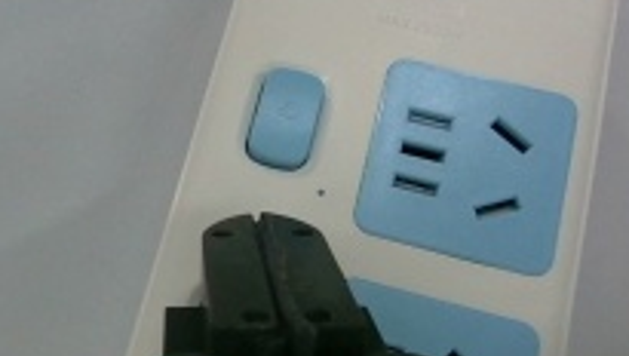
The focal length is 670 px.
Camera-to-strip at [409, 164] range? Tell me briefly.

The depth is 123 mm.

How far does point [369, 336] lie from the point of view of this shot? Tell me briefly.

That's 78 mm.

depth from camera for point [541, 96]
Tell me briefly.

Roughly 130 mm from the viewpoint.

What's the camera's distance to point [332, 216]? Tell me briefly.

About 118 mm.

